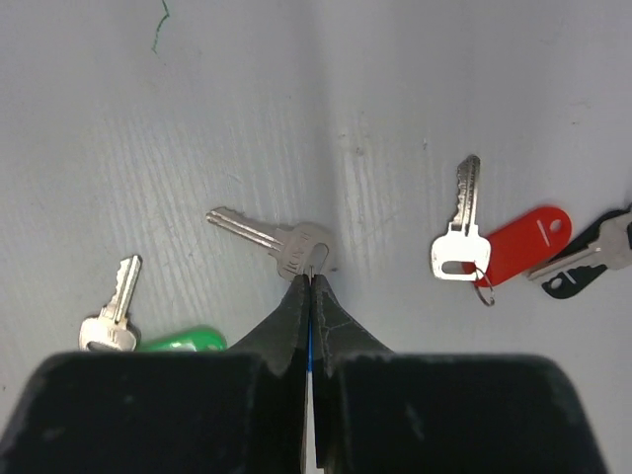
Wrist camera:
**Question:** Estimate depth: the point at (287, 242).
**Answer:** about 15.9 cm

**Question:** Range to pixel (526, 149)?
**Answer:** about 15.4 cm

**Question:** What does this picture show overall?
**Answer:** Several metal keys, some with coloured tags, lie spread out on a pale grey surface in front of a dark gripper.

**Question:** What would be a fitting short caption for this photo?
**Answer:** A gripper hovers over scattered keys on a light surface.

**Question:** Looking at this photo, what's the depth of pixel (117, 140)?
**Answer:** about 14.3 cm

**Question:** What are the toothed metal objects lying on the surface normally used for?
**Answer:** They are normally used for opening and closing locks.

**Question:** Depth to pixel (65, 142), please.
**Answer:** about 14.2 cm

